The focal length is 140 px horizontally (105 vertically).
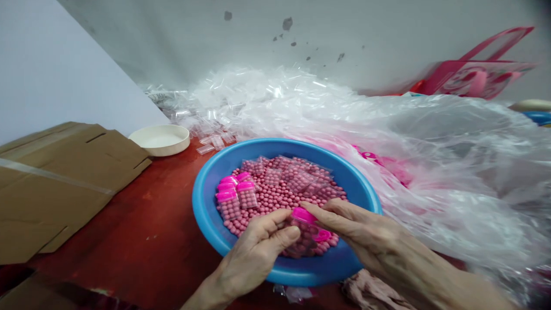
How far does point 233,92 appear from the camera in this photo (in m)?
0.518

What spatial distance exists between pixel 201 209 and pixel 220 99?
21.01 inches

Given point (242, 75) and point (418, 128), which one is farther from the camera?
point (242, 75)

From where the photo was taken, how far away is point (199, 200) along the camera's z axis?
0.212m

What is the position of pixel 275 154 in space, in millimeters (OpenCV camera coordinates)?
(-1, -3, 392)

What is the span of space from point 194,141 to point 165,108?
29.7 centimetres

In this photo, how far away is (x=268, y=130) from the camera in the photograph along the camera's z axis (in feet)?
1.224

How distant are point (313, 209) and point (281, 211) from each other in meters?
0.038

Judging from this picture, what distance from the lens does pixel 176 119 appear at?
50.9cm

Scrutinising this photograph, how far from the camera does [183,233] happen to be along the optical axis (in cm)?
25.7

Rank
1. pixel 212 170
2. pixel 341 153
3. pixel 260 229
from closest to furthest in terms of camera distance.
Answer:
pixel 260 229 < pixel 212 170 < pixel 341 153

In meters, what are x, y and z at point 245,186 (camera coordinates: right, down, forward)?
(-0.069, 0.094, 0.299)

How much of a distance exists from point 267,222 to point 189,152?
0.413 m

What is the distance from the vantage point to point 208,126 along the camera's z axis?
49.3 centimetres

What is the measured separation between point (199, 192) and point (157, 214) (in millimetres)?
164

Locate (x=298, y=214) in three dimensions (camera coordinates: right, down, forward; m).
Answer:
(0.026, 0.095, 0.171)

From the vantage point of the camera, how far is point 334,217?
15.4cm

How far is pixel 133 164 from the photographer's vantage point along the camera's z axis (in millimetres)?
303

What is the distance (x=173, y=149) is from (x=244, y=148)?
0.782 feet

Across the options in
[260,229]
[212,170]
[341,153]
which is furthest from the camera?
[341,153]

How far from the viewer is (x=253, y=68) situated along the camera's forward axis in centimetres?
57.4

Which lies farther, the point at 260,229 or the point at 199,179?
the point at 199,179

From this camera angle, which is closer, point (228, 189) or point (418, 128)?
point (228, 189)
